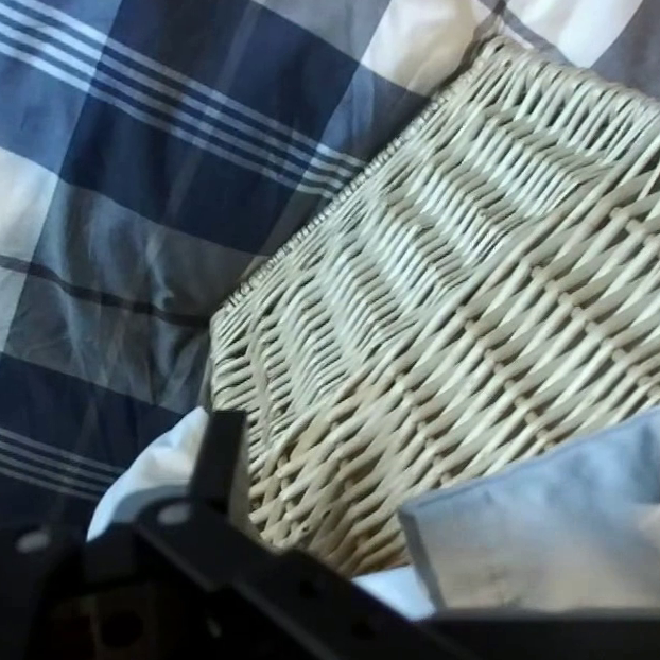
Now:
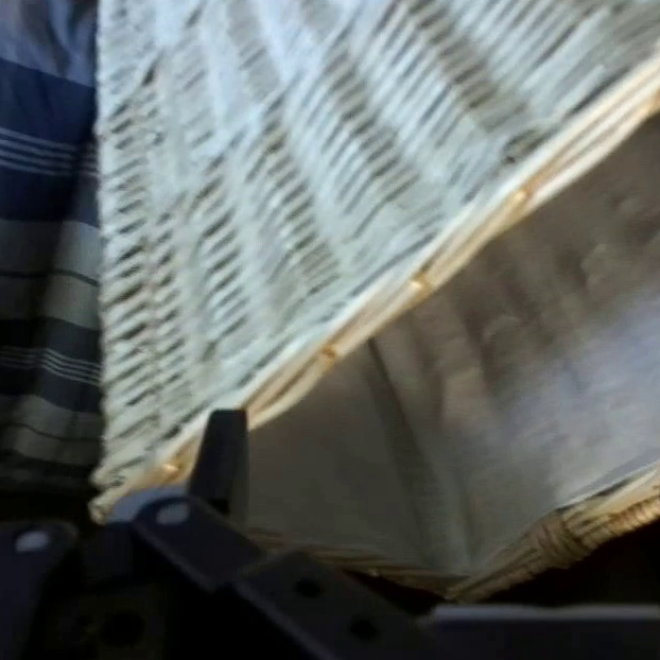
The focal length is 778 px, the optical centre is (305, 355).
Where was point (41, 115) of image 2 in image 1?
[125, 443]
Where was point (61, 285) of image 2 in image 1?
hidden
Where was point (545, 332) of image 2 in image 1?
out of view
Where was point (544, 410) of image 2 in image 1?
out of view
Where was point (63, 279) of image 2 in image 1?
hidden
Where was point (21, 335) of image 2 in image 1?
out of view
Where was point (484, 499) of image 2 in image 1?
out of view
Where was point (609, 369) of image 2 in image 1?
out of view
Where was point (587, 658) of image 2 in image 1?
on the gripper
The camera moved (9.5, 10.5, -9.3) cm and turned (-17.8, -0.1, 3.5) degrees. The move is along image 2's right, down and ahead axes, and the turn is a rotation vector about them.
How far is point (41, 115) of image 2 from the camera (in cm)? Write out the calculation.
In image 1: (125, 443)
Lens distortion: small
Corrected for the turn = (125, 443) rotated by (17.8, 0.1, -3.5) degrees = (123, 210)
Disparity in y = 210 - 115 = 95 px
Pixels from centre = 210 - 355 = -145 px
Depth = (focal length × move down - pixels from centre × move ahead) / disparity = (778 × 10.5 - (-145) × (-9.3)) / 95 = (8169 - 1348.5) / 95 = 6820.5 / 95 = 71.8 cm
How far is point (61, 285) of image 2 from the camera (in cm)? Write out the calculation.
In image 1: hidden, so can't triangulate
Depth by eye ≈ 90.7 cm
